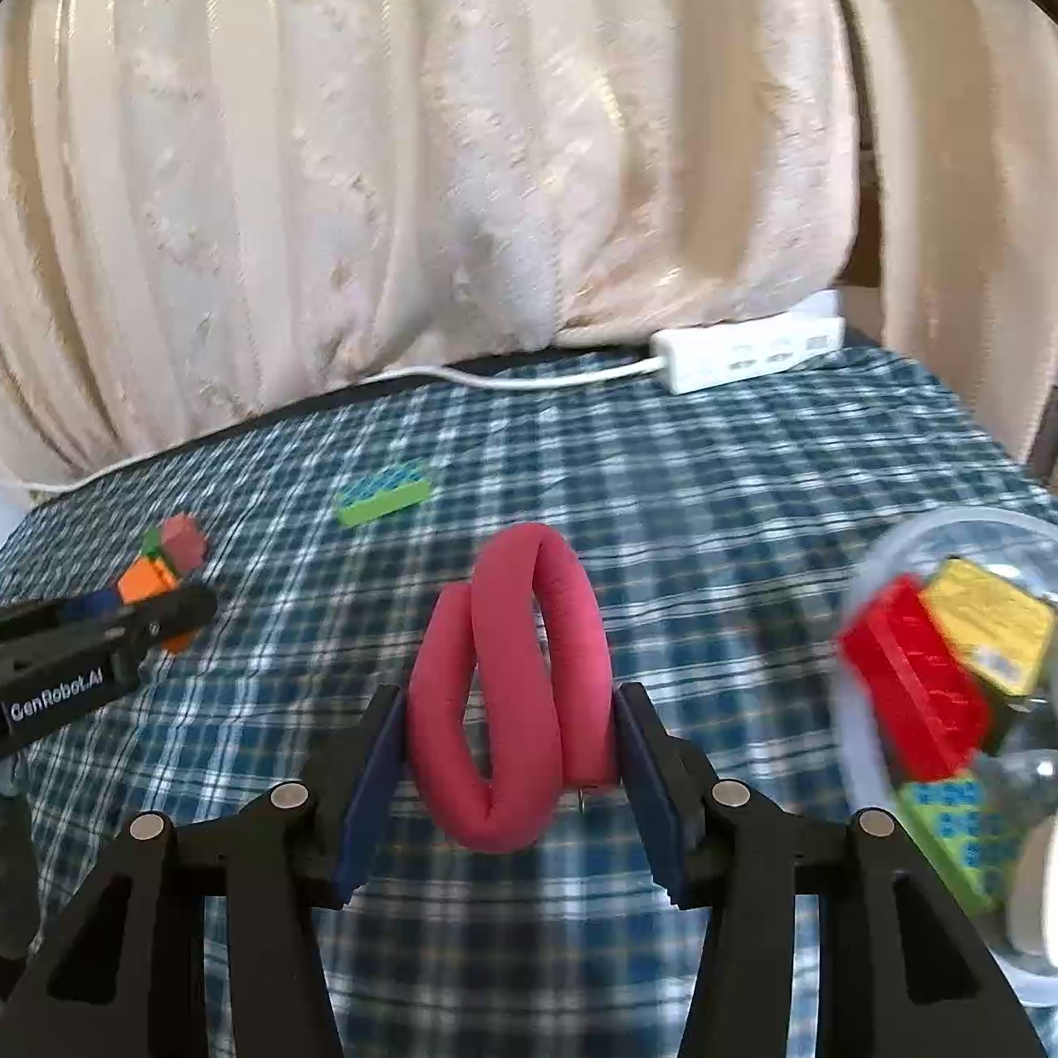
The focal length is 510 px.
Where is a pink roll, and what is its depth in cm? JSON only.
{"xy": [550, 730], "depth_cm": 10.2}
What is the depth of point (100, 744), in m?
0.207
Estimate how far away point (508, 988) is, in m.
0.118
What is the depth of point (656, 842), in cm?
7.6
